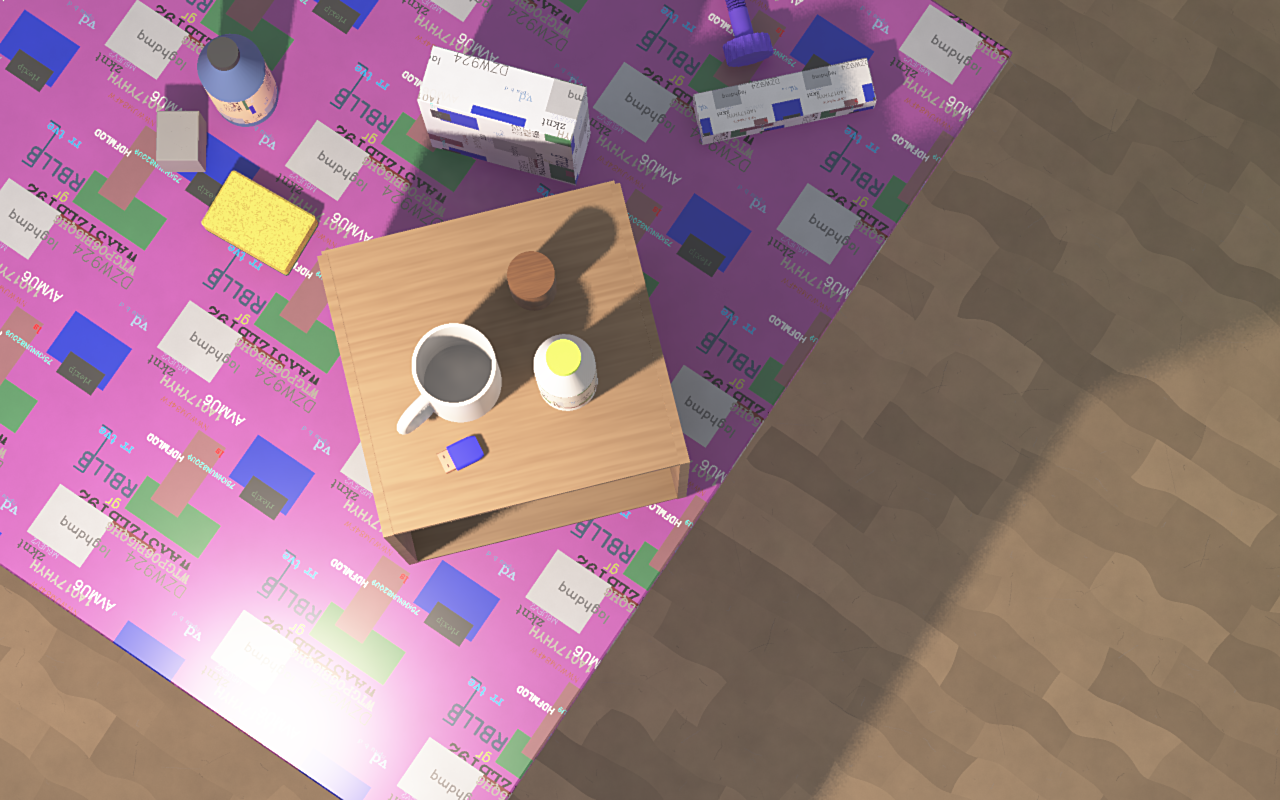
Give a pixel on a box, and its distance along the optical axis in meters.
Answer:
(784, 101), 3.058 meters

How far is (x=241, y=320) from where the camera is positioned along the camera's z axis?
3069mm

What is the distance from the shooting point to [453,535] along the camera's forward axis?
3029 millimetres

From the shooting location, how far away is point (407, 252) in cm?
277.6

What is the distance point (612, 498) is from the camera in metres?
3.034

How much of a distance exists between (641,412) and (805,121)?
469 mm

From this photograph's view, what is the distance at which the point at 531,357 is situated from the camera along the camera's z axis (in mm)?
2763

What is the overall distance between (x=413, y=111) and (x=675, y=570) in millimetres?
881

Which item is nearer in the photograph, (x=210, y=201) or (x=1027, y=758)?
(x=210, y=201)

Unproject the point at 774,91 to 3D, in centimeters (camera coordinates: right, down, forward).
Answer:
(13.4, -30.6, 306.0)

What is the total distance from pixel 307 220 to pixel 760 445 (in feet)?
3.000

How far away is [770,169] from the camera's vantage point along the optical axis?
3088 millimetres

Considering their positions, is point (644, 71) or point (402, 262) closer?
point (402, 262)

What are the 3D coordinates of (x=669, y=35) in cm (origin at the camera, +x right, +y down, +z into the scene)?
(3.0, -36.7, 310.7)

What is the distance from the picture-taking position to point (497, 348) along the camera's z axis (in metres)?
2.764

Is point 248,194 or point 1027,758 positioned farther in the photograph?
point 1027,758

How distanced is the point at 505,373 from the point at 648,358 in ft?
0.423

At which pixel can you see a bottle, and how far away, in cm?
[565,372], 261.3 cm

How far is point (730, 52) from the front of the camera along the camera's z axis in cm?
306.5
